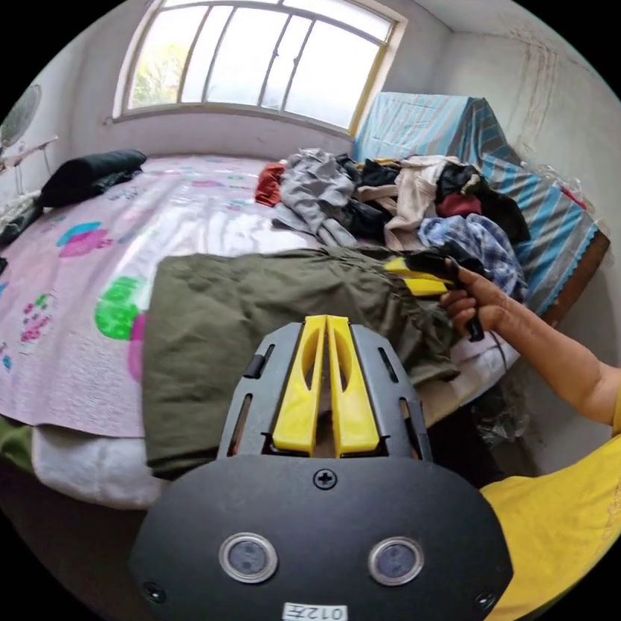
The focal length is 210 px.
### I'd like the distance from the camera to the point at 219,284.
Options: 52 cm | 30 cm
30 cm

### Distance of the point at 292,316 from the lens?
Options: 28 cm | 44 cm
28 cm

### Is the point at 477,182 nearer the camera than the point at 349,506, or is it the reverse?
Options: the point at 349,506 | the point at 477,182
the point at 349,506

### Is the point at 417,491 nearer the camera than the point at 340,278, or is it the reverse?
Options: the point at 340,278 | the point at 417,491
the point at 417,491

